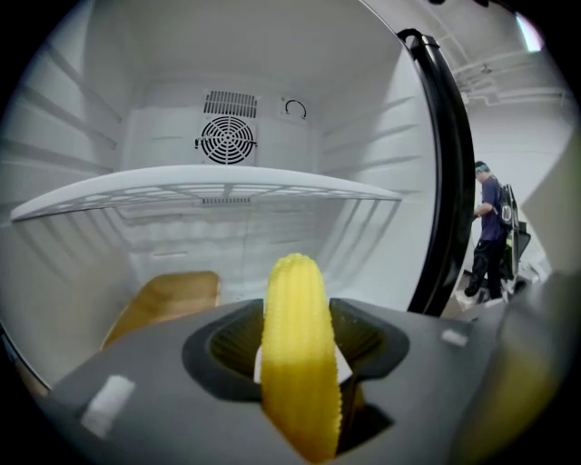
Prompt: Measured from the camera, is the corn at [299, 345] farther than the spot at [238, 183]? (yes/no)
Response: Yes.

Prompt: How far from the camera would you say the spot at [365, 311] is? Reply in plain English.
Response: The spot at [365, 311] has a depth from the camera of 78 mm.

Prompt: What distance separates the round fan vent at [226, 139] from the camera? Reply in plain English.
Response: From where the picture was taken, the round fan vent at [226, 139] is about 183 mm away.

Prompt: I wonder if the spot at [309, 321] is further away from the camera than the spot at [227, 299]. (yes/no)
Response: No.

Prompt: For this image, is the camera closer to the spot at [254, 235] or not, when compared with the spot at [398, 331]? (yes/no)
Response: No.

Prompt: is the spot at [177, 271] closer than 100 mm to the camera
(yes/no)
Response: No.

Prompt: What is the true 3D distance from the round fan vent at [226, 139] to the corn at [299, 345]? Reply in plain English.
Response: Measured in 3D, the distance from the round fan vent at [226, 139] to the corn at [299, 345] is 277 mm.

